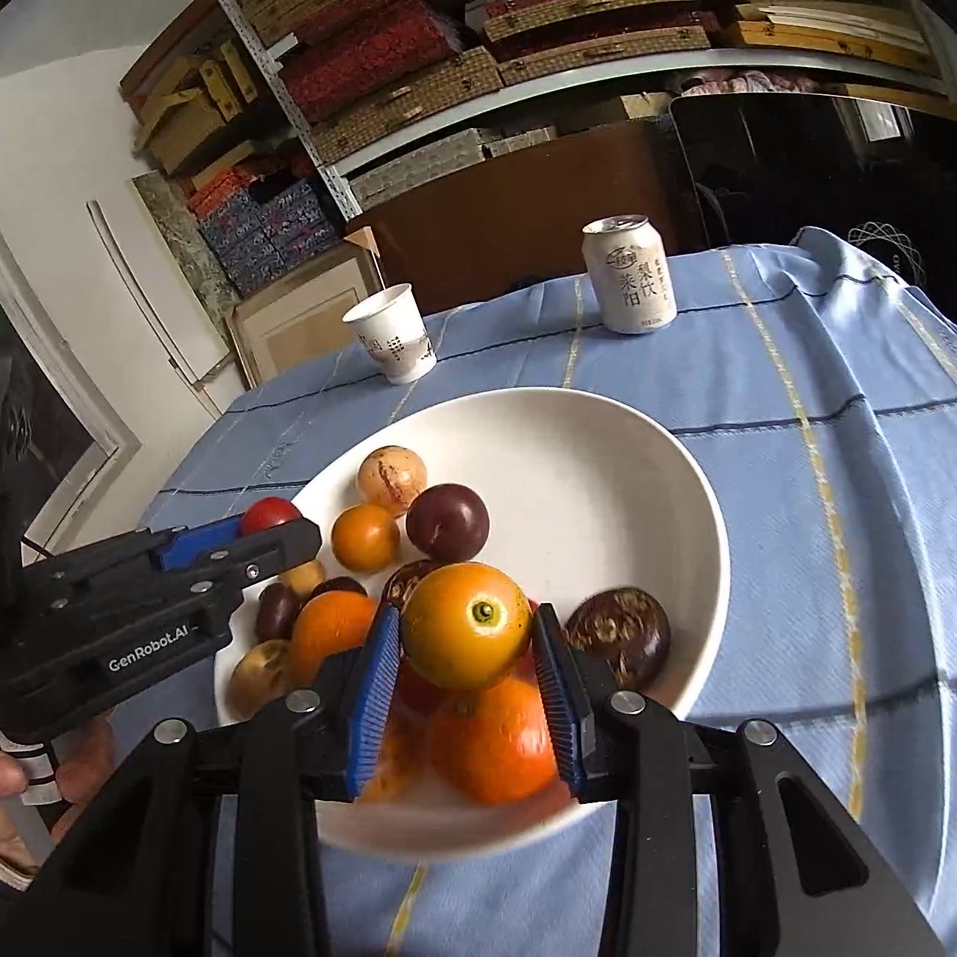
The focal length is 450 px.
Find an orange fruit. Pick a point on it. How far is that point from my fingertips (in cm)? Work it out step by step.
Where the fingertips would meet: at (471, 627), depth ≈ 12.9 cm
Orange fruit: at (467, 625), depth ≈ 11.0 cm
Forward = object depth - fingertip depth = 11.0 - 12.9 = -1.9 cm
Right of the fingertips ≈ -0.1 cm
Down from the fingertips ≈ -0.6 cm
Distance = sqrt(forward^2 + right^2 + down^2) = sqrt((-1.9)^2 + (-0.1)^2 + (-0.6)^2) = 2.0 cm
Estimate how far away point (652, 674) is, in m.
0.14
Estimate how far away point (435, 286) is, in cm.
117.7
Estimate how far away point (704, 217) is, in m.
0.79
